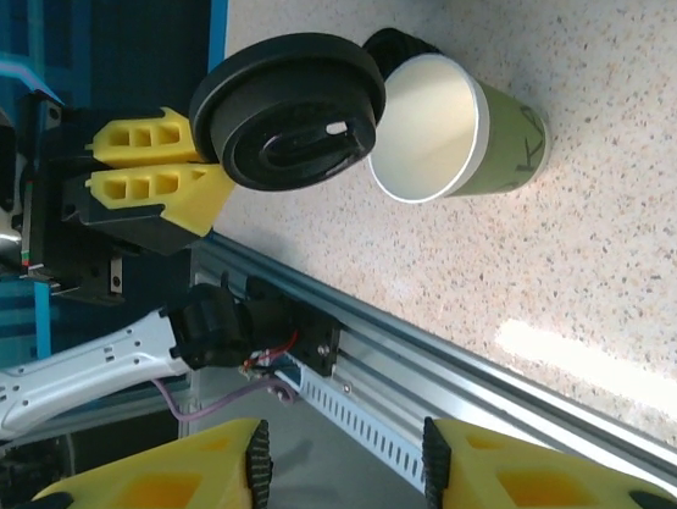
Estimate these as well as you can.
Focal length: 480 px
Prompt: Of the surface at (314, 178) and the surface at (48, 299), is the latter farther from the camera?
Response: yes

Prompt: Of the surface at (44, 18) and the surface at (501, 404), is the latter farther from the camera?
Response: no

Prompt: Of the surface at (584, 402) and the surface at (237, 46), is the latter farther from the camera?
Response: yes

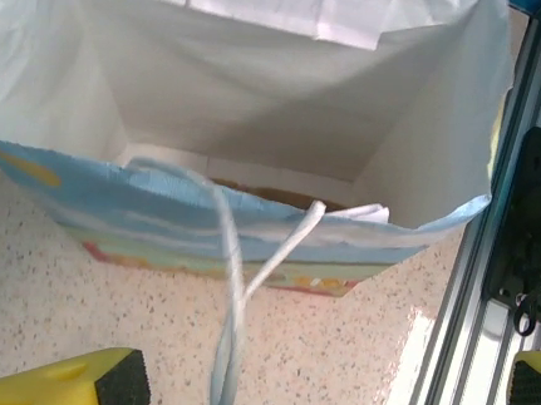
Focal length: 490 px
Prompt: Of the surface at (363, 357) and the surface at (521, 5), is the latter farther from the camera?
Response: yes

Prompt: Of the surface at (178, 85) and the surface at (99, 181), is the latter farther from the camera?
Response: no

Prompt: Of the surface at (148, 9) and the surface at (273, 364), is the latter farther from the camera?
Response: yes

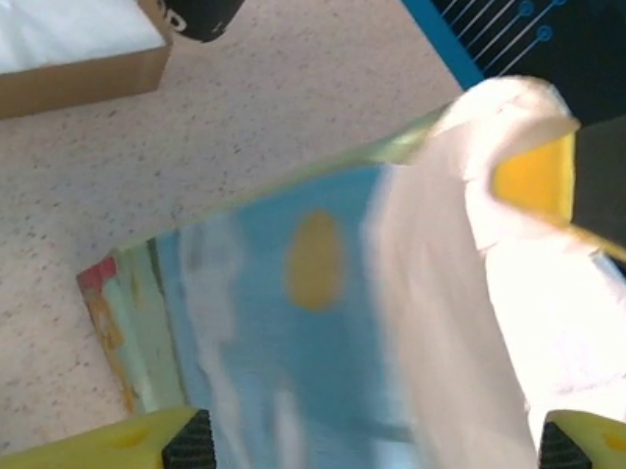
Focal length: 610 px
Prompt: Of the surface at (105, 404) and the surface at (193, 427), is the latter farther from the camera?
Response: no

Prompt: Of the surface at (393, 78) and the surface at (86, 41), is the latter farther from the camera?
Response: no

Prompt: Of the surface at (553, 268) and the surface at (116, 61), is the latter farther from the camera?
Response: yes

